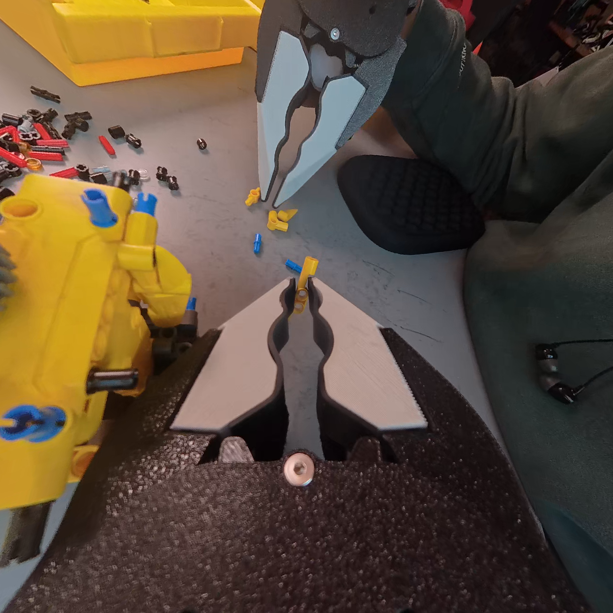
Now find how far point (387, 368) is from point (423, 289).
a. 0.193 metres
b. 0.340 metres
a
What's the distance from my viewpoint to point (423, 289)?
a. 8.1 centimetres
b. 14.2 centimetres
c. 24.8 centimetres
c
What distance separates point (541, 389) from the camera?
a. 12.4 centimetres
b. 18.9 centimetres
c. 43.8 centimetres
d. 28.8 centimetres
b
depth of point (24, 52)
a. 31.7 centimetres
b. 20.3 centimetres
b
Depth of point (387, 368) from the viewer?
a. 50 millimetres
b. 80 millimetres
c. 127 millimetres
b
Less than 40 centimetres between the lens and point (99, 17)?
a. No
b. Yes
b
